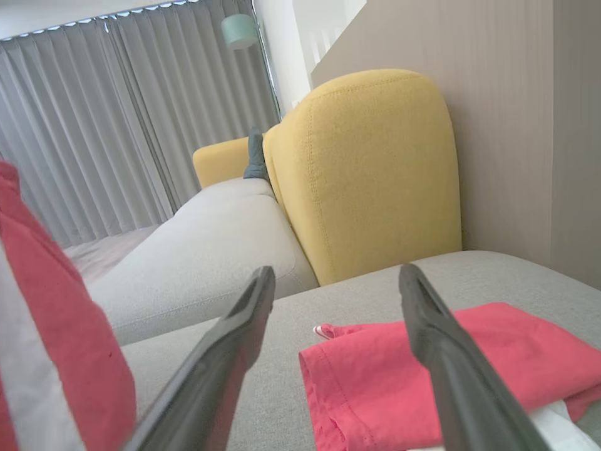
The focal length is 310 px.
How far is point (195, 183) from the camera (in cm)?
352.5
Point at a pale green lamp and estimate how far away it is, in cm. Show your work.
Position in the image: (239, 31)
Opposite edges: (223, 36), (257, 26)
Size in pixels = √((257 − 223)² + (36 − 26)²) = 35 px
True size ≈ 33.4 cm
Distance = focal length × true size / size in pixels = 310 × 33.4 / 35 = 295.8 cm
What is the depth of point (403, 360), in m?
0.244
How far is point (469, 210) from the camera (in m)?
0.633
